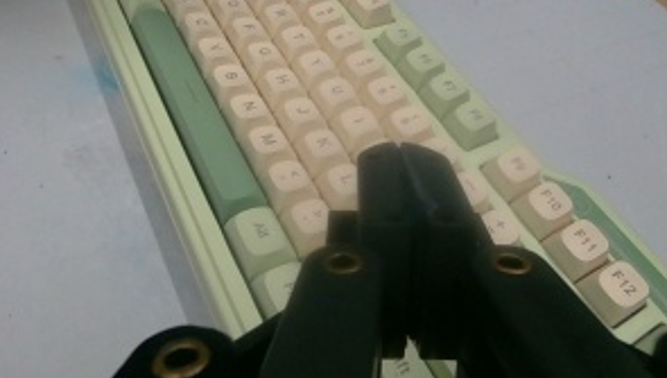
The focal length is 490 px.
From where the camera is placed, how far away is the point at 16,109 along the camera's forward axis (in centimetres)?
21.6

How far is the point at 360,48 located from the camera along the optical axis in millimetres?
226

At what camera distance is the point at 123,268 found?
0.595 ft

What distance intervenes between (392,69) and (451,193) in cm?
14.8

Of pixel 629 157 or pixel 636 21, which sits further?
pixel 636 21

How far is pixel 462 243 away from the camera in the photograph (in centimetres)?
7.9

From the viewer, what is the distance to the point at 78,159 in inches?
8.11

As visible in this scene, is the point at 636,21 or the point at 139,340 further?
the point at 636,21

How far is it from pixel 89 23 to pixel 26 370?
0.571 ft

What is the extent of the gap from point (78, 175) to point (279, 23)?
0.110 metres

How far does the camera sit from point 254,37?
0.734 ft

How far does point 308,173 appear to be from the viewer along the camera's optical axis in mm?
188

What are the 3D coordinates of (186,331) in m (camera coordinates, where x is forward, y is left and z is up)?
(0.064, 0.019, -0.018)

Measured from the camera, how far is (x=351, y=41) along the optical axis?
8.86 inches

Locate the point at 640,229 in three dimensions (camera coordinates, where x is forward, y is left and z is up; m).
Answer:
(0.233, -0.151, -0.020)

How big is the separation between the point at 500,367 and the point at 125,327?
14.2 centimetres

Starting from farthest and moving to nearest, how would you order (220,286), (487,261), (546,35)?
(546,35)
(220,286)
(487,261)
